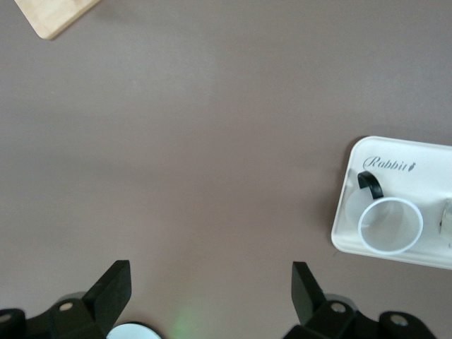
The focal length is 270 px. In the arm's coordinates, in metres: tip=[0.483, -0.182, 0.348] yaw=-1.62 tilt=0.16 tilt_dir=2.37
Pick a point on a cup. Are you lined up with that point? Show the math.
Cup: pixel (388, 222)
Spot straight below the gripper: (242, 166)
Offset right in the image ≈ 0.263 m
Offset up in the image ≈ -0.100 m
Image right, in the arm's axes = (cos(yaw), sin(yaw)) = (cos(-1.62), sin(-1.62)) = (-0.049, -0.999)
Image up, in the arm's axes = (-sin(yaw), cos(yaw)) = (0.999, -0.049)
Move = offset right · image right + offset up · image up = 0.263 · (-0.049, -0.999) + (-0.100) · (0.999, -0.049) = (-0.113, -0.258) m
Goal = tip + move = (0.483, -0.182) + (-0.113, -0.258) = (0.370, -0.440) m
Length of the move = √((-0.113)² + (-0.258)²) = 0.282 m
Lined up (within 0.02 m)? 0.282 ≥ 0.02, so no
